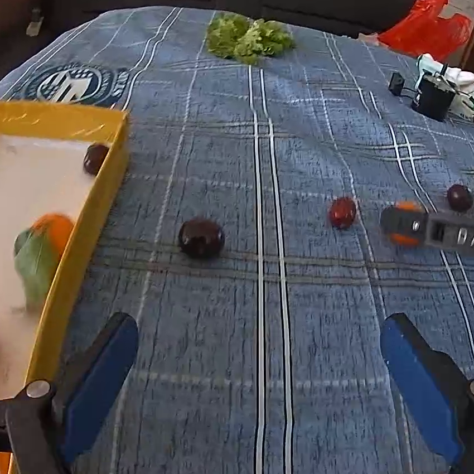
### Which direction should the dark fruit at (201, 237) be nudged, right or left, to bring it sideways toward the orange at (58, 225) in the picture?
left

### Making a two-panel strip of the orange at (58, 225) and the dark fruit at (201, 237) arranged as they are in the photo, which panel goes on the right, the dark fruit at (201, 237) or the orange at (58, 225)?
the dark fruit

